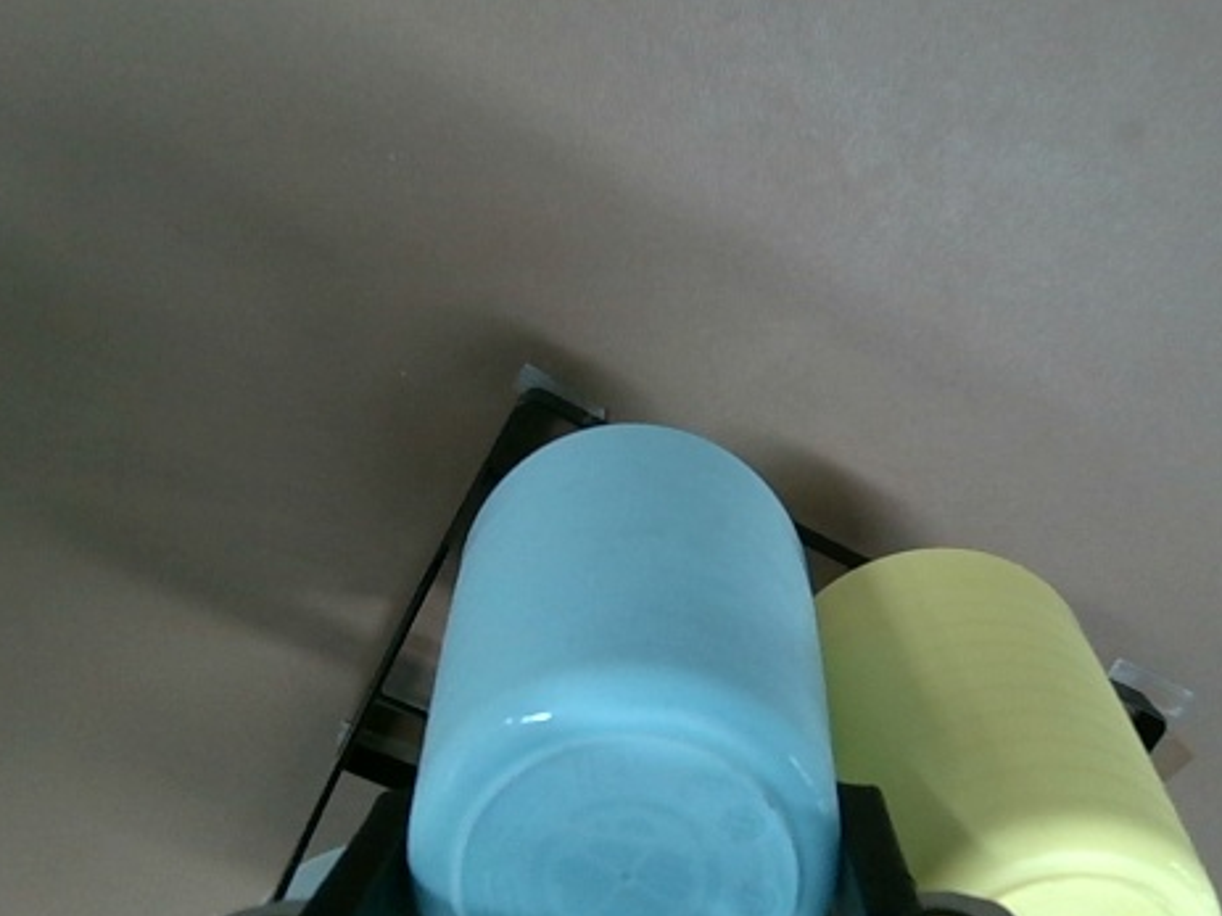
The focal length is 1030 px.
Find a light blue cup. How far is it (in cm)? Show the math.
Position in the image: (621, 832)
Edge pixels: (428, 735), (827, 735)
Apparent size = 827 - 428 = 399 px
Actual size ~ 5.4 cm
Distance = focal length * actual size / apparent size = 1030 * 5.4 / 399 = 13.9 cm
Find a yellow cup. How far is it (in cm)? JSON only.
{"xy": [972, 700], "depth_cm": 19.4}
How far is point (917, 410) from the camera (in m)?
0.302
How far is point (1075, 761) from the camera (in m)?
0.181
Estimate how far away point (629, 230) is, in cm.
28.2
